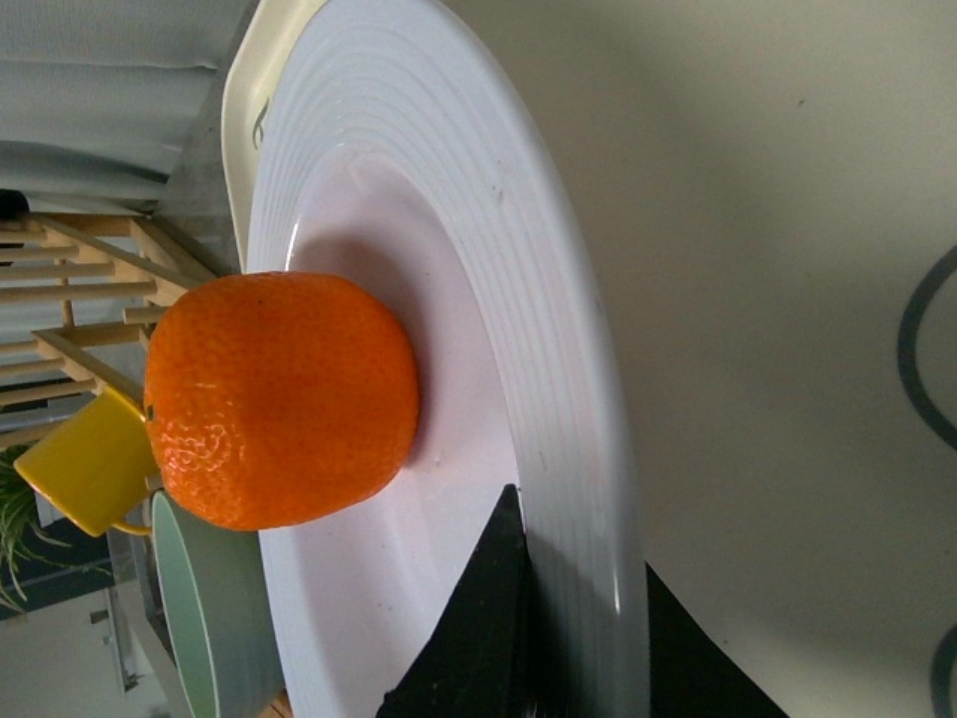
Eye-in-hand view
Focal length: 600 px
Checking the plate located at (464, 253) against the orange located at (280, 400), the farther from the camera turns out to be the orange.
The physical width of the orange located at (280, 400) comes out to 2.5 inches.
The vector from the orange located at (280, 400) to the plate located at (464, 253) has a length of 2.7 inches.
